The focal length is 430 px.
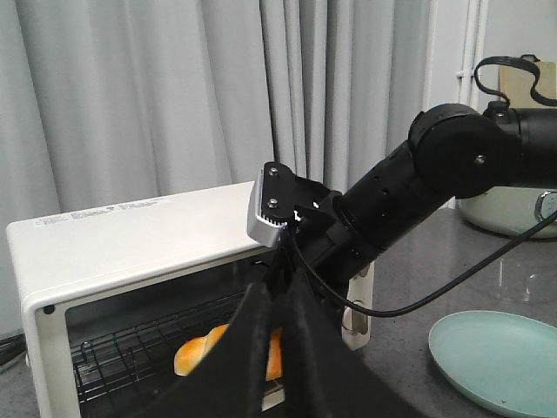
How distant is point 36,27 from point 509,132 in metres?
0.579

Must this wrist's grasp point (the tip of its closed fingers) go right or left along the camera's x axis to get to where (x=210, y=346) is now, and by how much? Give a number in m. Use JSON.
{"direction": "left", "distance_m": 0.064}

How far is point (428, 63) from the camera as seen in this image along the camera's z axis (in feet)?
3.298

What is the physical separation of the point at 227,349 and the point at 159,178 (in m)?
0.673

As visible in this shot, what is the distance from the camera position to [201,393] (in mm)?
64

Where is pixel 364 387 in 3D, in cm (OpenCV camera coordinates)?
(1.4, 3.1, 6.9)

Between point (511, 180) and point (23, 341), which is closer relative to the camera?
point (511, 180)

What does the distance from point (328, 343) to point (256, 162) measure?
29.44 inches

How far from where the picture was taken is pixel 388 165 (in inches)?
12.47

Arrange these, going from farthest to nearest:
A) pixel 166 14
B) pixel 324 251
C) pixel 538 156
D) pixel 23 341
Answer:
pixel 166 14, pixel 23 341, pixel 324 251, pixel 538 156

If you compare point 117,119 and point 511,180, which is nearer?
point 511,180

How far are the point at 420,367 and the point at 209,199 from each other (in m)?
0.331

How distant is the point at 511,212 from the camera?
89.9 cm

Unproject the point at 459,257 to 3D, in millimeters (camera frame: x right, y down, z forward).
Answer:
(344, 125, 820)

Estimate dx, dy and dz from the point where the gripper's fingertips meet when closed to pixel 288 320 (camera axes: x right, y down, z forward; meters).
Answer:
(0.002, -0.005, -0.023)

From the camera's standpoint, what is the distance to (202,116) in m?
0.685

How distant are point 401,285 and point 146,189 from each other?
0.453m

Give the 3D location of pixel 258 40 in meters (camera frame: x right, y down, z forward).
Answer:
(-0.035, -0.265, 0.755)

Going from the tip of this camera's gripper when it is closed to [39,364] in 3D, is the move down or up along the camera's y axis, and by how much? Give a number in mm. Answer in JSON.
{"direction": "down", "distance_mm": 94}

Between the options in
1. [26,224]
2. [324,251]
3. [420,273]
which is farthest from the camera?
[420,273]

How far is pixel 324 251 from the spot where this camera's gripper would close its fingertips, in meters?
0.220

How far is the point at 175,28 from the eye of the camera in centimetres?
64.0

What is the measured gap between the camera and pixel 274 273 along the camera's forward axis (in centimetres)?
38.3

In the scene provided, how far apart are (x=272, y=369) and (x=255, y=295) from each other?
30.7 cm

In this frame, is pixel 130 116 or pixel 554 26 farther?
pixel 554 26

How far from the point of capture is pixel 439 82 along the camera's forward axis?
1.039 meters

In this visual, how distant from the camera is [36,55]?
57.8 cm
